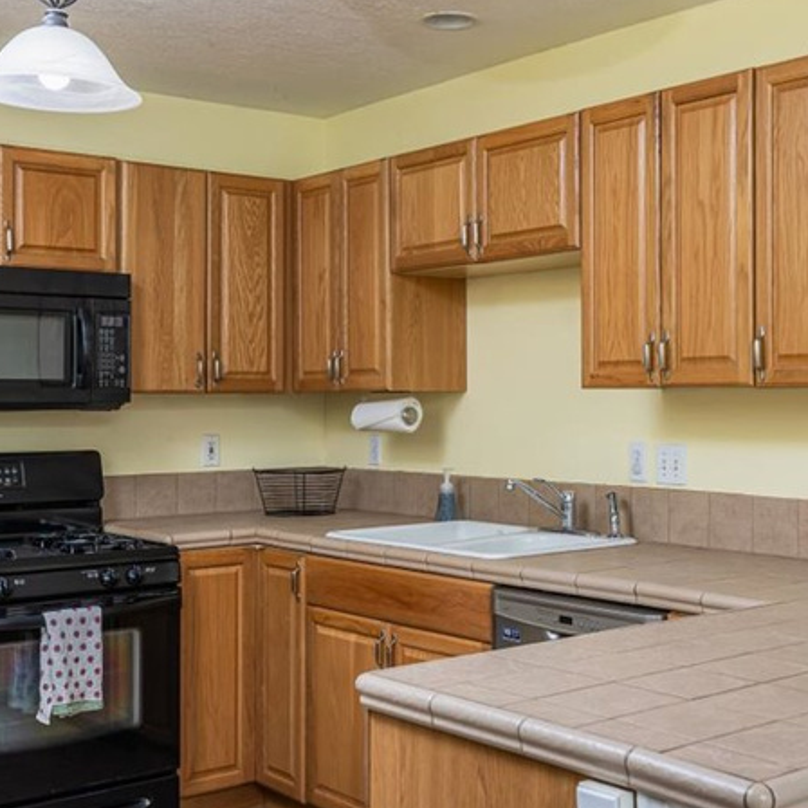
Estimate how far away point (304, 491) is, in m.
4.621
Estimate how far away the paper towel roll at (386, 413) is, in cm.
429.3
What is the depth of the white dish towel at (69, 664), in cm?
360.2
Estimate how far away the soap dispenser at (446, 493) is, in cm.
426.2
